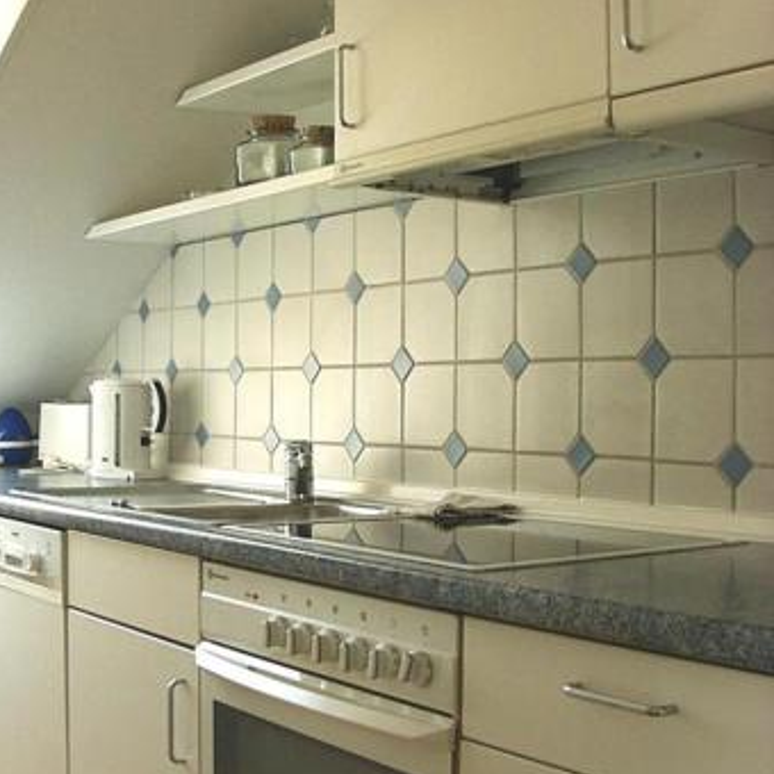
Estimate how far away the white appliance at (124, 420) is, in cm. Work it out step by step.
Opposite edges: (129, 377), (129, 477)
Real size: about 25.4 cm
Apparent size = 477 - 377 = 100 px
Focal length: about 1290 px
Depth = focal length * real size / apparent size = 1290 * 25.4 / 100 = 327.7 cm
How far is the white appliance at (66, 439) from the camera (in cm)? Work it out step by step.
Opposite edges: (63, 402), (63, 468)
Real size: about 18.4 cm
Apparent size = 468 - 402 = 66 px
Depth = focal length * real size / apparent size = 1290 * 18.4 / 66 = 359.6 cm
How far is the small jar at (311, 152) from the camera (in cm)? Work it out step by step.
Opposite edges: (311, 126), (311, 170)
Real size: about 8.6 cm
Apparent size = 170 - 126 = 44 px
Depth = focal length * real size / apparent size = 1290 * 8.6 / 44 = 252.1 cm
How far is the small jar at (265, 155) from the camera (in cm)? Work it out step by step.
Opposite edges: (265, 115), (265, 181)
Real size: about 13.9 cm
Apparent size = 181 - 115 = 66 px
Depth = focal length * real size / apparent size = 1290 * 13.9 / 66 = 271.7 cm
